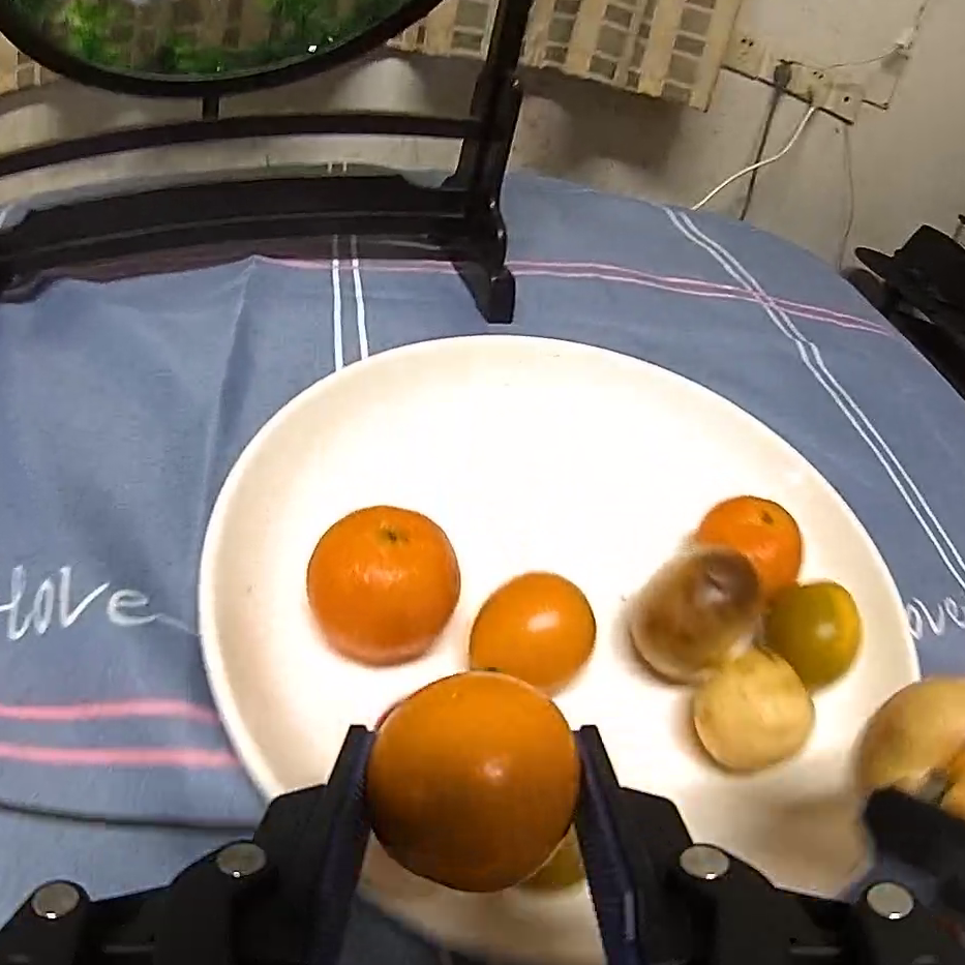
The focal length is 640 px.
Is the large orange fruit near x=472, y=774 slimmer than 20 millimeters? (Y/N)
N

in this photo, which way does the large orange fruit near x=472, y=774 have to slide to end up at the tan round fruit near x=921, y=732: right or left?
right

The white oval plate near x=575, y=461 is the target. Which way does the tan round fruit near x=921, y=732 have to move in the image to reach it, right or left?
left

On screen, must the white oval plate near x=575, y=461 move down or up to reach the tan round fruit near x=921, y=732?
down

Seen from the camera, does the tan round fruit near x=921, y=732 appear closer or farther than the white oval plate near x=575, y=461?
closer

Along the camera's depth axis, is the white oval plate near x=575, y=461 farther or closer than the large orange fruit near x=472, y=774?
farther

